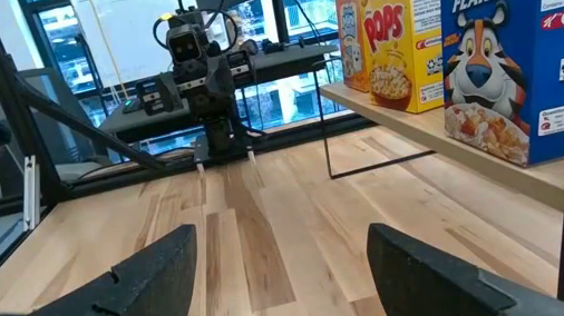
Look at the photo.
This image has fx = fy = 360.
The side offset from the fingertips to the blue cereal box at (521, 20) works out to 4.4 in right.
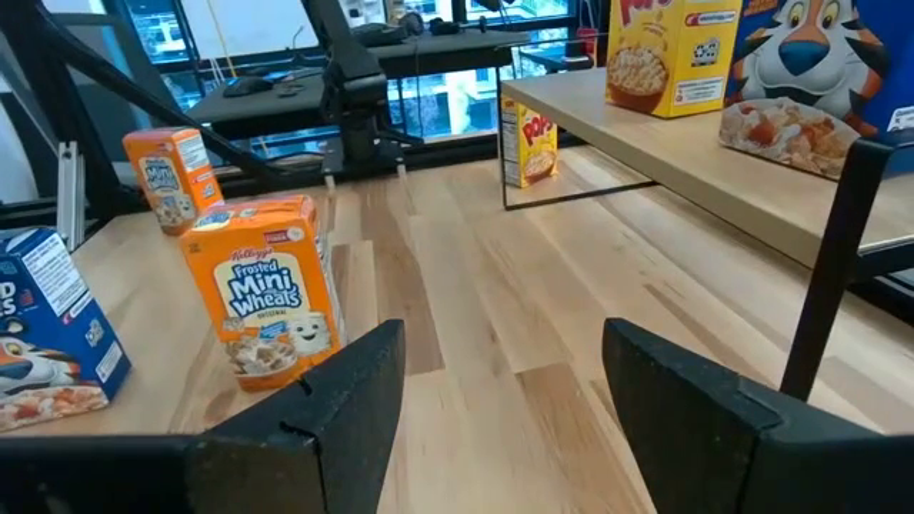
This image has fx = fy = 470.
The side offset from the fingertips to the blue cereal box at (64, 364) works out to 10.6 in left.
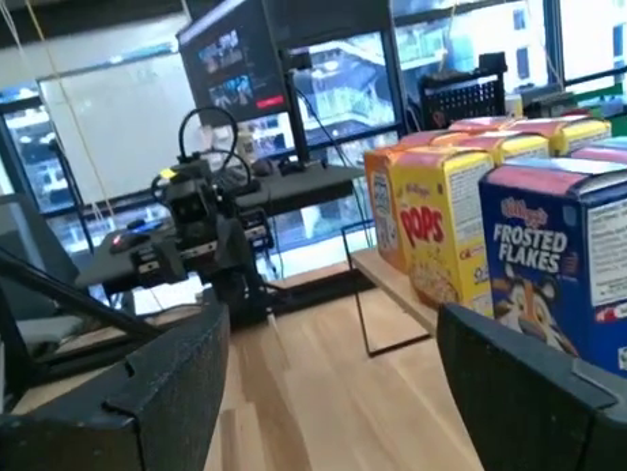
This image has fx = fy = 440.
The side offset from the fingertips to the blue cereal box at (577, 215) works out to 3.8 in right.
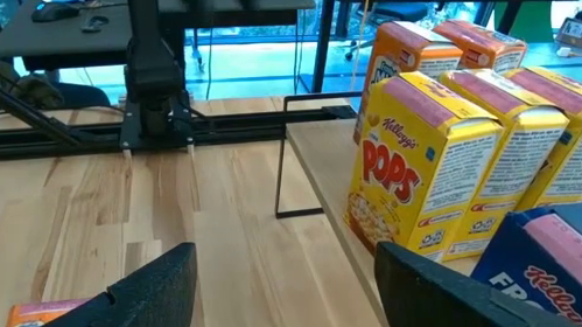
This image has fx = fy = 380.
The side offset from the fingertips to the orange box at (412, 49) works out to 4.6 in right.
